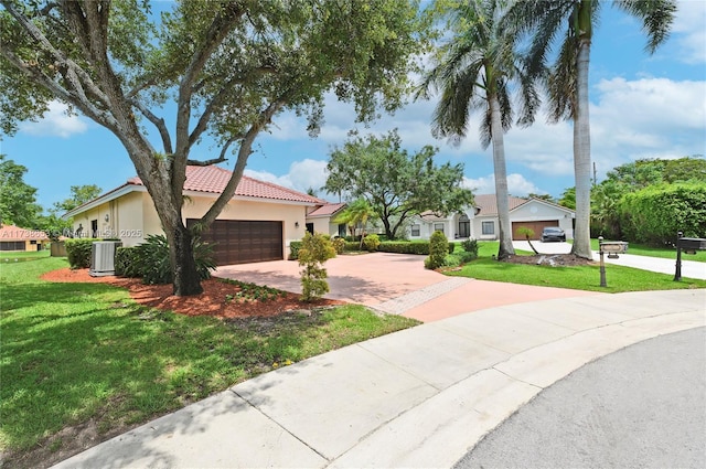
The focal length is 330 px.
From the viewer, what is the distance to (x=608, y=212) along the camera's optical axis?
2489 cm

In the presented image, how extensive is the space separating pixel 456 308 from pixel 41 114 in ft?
40.6

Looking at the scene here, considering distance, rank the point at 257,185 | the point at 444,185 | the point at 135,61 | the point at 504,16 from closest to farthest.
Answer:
1. the point at 135,61
2. the point at 504,16
3. the point at 257,185
4. the point at 444,185

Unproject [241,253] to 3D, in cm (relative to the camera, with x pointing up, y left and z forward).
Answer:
(-91, 545, 1584)

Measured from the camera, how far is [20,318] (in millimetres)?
5660

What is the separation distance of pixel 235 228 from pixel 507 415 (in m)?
14.5

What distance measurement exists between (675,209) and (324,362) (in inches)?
832

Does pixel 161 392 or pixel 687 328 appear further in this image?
pixel 687 328

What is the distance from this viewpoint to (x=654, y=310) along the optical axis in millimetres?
6668

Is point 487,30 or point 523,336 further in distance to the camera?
point 487,30

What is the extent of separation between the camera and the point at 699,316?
6301 millimetres

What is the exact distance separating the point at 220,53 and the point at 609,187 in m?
30.9

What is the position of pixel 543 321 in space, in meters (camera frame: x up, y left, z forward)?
(-1.59, -3.47, 5.93)

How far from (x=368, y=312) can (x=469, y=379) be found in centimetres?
287

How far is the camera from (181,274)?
7527mm

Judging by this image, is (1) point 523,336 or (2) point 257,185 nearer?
(1) point 523,336

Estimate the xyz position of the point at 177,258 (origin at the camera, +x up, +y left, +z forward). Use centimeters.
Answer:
(-56, 405, 748)

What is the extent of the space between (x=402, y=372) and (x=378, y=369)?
0.28 metres

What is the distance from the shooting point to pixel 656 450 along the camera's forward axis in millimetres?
2570

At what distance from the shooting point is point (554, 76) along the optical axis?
45.9 feet

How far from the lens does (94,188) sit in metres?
40.6

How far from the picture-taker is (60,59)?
19.8ft

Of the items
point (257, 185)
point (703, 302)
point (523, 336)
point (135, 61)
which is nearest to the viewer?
point (523, 336)
